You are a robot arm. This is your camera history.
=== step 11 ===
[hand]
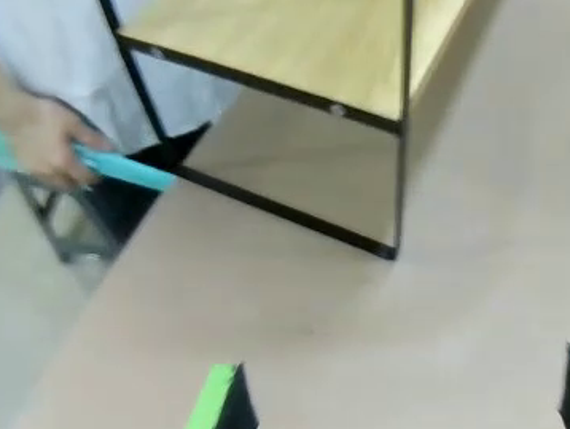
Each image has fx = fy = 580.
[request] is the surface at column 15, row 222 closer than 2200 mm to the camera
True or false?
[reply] true
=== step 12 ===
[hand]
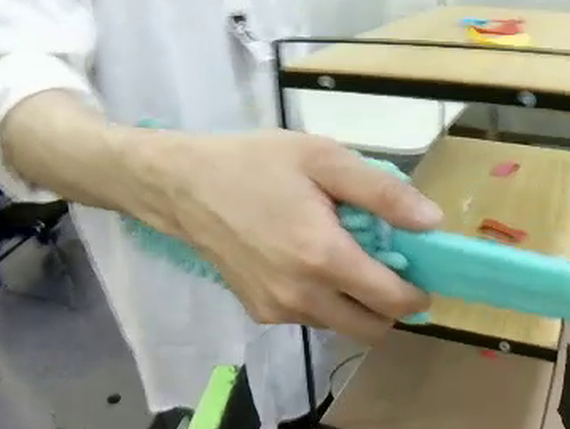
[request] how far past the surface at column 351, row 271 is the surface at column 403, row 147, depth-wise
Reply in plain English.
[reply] Something like 948 mm.
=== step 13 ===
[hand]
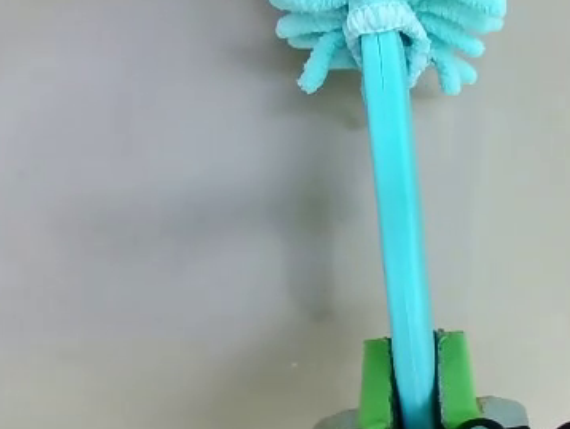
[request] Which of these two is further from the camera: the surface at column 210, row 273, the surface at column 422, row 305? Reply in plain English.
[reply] I'd go with the surface at column 210, row 273.
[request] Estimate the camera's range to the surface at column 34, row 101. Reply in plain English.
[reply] It's about 201 mm away.
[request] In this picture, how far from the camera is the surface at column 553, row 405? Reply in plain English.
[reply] The camera is 233 mm from the surface at column 553, row 405.
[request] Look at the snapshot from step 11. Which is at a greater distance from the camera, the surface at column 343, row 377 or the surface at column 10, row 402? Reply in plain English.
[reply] The surface at column 10, row 402 is deeper.
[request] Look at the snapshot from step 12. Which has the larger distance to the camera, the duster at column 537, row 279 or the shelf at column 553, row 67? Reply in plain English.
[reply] Looks like the shelf.
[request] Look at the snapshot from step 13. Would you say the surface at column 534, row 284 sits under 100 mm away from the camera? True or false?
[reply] false
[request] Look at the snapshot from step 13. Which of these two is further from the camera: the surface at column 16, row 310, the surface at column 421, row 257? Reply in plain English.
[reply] The surface at column 16, row 310 is further.
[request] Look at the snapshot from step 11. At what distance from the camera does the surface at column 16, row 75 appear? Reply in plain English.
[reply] 559 mm.
